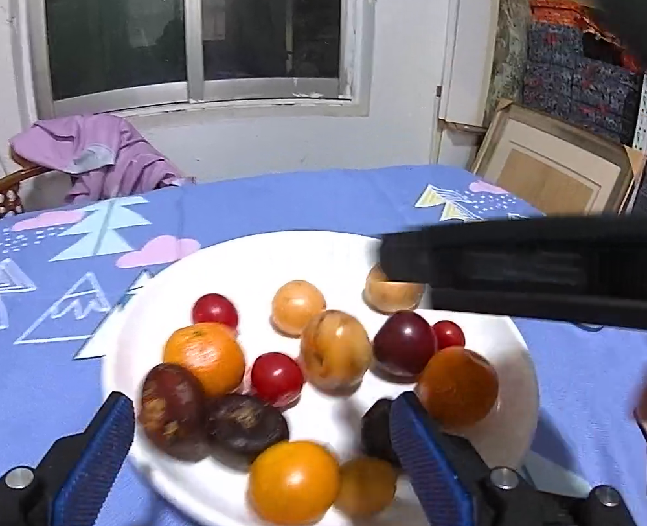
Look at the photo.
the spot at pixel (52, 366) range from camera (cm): 21.8
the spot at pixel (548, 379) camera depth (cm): 25.3
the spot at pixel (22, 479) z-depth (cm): 5.7
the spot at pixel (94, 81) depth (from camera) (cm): 109.8
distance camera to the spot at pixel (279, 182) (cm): 49.8
